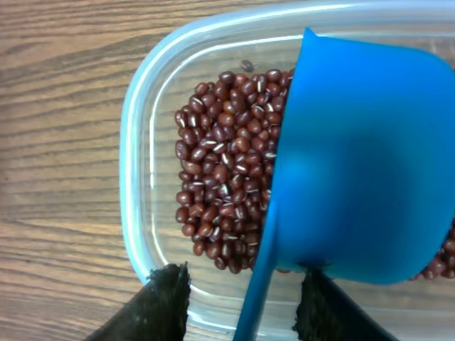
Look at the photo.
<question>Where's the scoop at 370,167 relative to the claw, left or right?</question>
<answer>Right.</answer>
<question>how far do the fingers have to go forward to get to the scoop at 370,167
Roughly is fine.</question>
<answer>0.01 metres.</answer>
